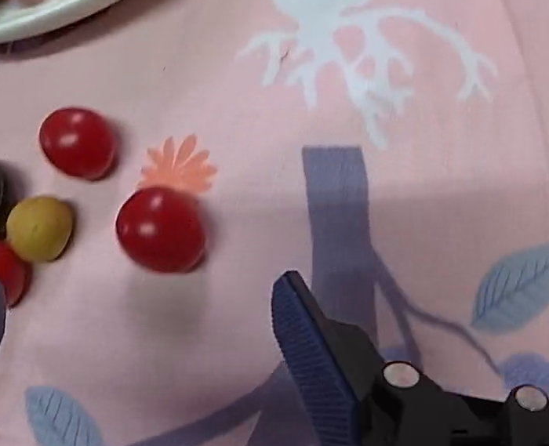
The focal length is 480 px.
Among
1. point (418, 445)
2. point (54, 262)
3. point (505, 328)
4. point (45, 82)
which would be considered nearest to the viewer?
point (418, 445)

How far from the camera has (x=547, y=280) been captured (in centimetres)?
16.1

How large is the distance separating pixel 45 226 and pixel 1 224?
0.092 feet

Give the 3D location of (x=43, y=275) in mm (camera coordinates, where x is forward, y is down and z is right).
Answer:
(181, 24, -93)

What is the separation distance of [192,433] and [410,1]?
0.198 metres

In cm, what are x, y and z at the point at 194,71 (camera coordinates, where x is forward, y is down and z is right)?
(20.0, -6.5, -3.4)

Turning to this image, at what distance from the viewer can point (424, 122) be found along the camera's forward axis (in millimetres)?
183

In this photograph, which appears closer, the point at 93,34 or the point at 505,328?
the point at 505,328

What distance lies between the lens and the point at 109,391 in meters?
0.169

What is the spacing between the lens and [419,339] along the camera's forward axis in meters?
0.165

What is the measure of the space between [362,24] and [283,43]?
0.037 metres

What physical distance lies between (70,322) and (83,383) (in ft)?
0.084

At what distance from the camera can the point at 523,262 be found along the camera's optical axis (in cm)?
16.5

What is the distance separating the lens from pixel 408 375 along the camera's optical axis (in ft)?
0.285

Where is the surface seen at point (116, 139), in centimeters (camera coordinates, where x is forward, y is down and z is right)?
(19.5, -3.6, -6.7)

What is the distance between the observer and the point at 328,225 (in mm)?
178

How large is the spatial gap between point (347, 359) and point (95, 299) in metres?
0.121

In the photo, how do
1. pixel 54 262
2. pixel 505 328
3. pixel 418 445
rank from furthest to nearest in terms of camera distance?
pixel 54 262, pixel 505 328, pixel 418 445

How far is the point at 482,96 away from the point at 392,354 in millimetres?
105

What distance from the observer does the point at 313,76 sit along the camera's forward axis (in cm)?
19.3

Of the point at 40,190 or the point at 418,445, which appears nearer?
the point at 418,445

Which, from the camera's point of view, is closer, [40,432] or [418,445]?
[418,445]

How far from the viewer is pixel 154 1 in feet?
0.693
